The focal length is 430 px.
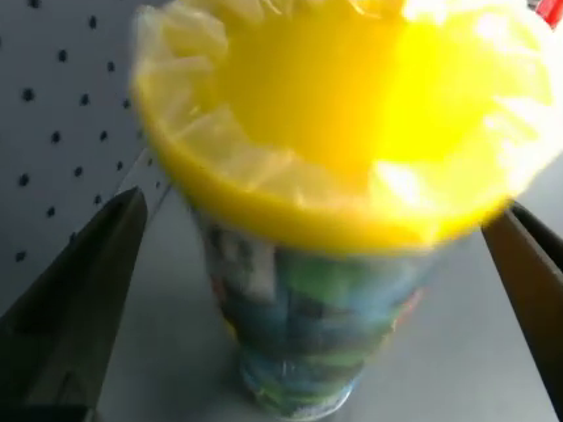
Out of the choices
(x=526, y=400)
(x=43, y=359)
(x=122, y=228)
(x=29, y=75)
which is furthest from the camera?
(x=526, y=400)

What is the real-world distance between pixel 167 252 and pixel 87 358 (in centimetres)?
20.3

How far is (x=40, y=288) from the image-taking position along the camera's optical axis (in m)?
0.086

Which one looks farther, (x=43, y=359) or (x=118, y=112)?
(x=118, y=112)

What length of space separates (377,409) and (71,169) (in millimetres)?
202

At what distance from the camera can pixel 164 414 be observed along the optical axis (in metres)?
0.231

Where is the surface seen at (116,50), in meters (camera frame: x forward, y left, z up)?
(0.228, 0.087, 0.084)

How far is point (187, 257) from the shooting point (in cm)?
28.4

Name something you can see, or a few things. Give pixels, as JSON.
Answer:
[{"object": "can", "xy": [315, 323]}]

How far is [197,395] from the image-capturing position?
0.774 feet

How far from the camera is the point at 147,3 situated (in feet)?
0.808

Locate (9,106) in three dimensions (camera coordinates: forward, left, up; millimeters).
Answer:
(173, 109, 42)

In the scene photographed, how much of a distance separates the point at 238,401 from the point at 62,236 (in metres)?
0.128

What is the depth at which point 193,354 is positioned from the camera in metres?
0.248

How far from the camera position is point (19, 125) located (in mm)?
179

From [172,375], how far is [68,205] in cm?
11.0

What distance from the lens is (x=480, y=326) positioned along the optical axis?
0.823 ft

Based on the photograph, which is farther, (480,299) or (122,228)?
(480,299)
